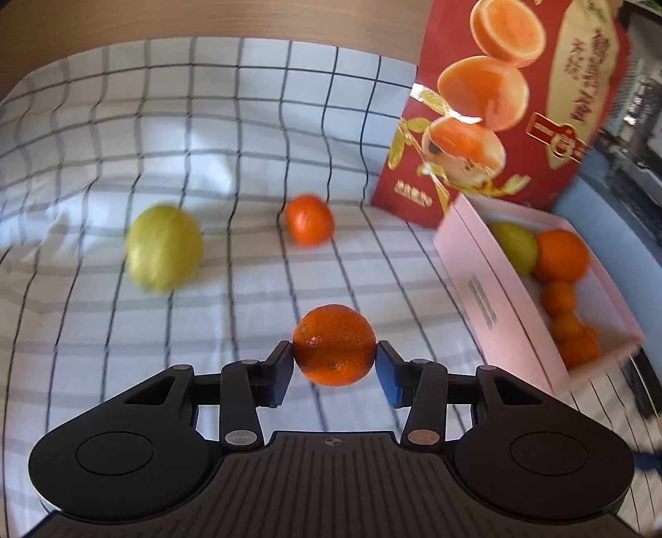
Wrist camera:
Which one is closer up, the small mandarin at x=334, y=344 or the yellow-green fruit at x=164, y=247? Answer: the small mandarin
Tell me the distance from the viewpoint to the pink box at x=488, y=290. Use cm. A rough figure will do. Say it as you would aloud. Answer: twenty-three centimetres
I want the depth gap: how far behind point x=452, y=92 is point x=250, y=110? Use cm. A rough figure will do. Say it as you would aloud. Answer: four centimetres
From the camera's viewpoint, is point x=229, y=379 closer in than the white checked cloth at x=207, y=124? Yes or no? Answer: yes
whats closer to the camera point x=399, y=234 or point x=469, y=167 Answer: point x=469, y=167
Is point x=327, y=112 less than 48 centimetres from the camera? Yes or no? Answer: yes
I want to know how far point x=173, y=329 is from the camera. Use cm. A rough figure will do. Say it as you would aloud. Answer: nineteen centimetres
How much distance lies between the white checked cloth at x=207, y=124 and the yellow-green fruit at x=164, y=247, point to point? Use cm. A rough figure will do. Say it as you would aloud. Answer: twelve centimetres
